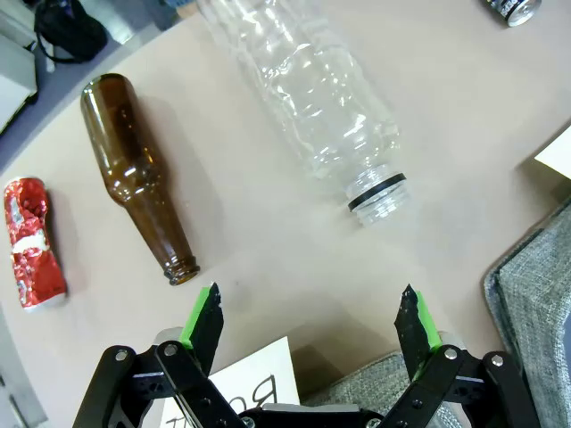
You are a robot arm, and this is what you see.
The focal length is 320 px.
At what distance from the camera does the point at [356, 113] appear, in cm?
24.5 cm

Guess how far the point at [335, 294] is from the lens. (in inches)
9.3 in

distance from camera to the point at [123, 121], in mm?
226 mm

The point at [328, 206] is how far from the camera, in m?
0.242 m

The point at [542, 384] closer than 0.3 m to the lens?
Yes

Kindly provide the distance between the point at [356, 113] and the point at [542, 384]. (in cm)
24.3 cm

